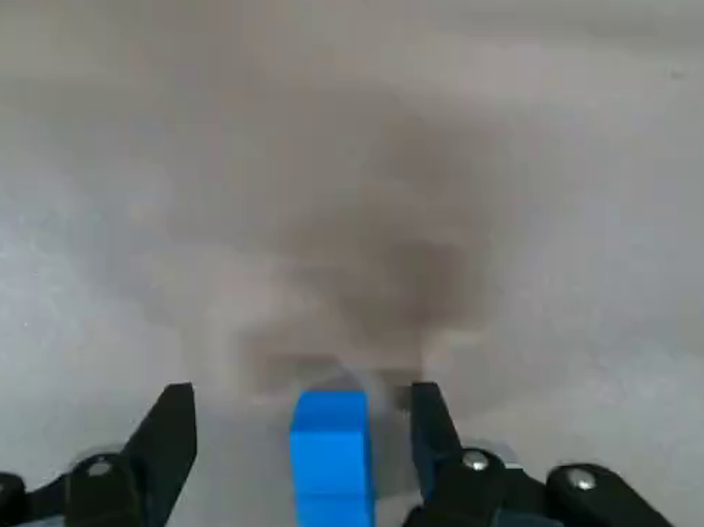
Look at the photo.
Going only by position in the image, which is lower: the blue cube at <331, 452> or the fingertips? the blue cube at <331, 452>
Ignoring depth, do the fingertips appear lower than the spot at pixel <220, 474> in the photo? no
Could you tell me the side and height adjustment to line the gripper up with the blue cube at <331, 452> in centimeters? right: 0.7 centimetres; down: 0.5 centimetres
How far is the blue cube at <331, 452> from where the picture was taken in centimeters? 13.7 centimetres
